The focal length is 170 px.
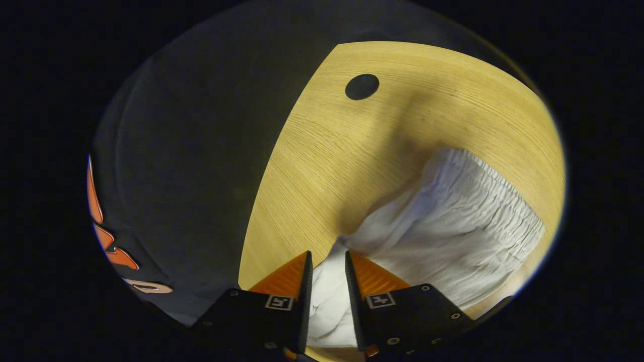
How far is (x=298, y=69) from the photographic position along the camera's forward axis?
235 mm

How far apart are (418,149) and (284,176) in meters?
0.22

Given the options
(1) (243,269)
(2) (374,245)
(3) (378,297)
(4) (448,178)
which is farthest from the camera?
(1) (243,269)

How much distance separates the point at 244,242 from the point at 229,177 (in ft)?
0.86

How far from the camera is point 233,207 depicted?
0.33 m

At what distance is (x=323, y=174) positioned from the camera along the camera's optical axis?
21.9 centimetres

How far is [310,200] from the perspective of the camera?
9.20 inches

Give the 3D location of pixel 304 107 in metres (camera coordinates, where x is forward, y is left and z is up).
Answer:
(0.264, 0.034, 0.161)

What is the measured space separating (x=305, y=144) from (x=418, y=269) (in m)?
0.25

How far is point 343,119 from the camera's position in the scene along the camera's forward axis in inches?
7.95

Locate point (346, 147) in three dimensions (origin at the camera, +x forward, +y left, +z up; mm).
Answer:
(196, -30, 54)

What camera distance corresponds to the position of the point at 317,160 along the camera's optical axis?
229 millimetres

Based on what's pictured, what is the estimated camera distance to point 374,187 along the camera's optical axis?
0.17 meters

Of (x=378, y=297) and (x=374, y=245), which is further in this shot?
(x=374, y=245)

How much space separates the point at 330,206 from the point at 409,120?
153 mm

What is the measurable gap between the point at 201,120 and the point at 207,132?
1.05 inches

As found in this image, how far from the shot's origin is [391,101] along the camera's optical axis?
0.15 m

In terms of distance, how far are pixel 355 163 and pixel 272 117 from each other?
0.20 meters

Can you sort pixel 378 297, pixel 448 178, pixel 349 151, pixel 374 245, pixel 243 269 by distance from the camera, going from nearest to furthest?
pixel 378 297 → pixel 448 178 → pixel 374 245 → pixel 349 151 → pixel 243 269

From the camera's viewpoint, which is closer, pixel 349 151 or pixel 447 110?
pixel 447 110

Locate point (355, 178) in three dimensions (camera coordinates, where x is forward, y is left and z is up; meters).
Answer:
(0.185, -0.038, 0.009)

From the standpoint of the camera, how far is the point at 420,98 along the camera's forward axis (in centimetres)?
13.0

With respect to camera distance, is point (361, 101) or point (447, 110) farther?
point (361, 101)
